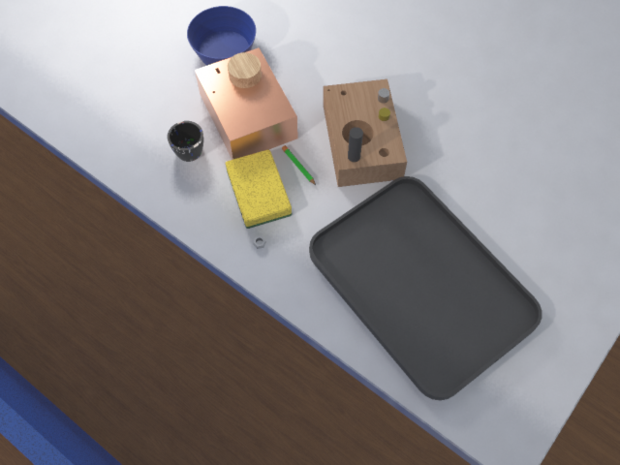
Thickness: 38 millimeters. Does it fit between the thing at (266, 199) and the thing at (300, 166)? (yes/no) no
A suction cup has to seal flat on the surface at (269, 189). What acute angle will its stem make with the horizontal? 90 deg
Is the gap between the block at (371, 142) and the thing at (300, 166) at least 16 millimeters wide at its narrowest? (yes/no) yes
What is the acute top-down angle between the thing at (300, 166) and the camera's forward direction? 36 deg
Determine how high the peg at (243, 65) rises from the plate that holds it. 23 millimeters
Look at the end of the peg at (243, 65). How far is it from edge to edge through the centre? 52 millimeters
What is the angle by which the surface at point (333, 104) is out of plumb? 90 deg
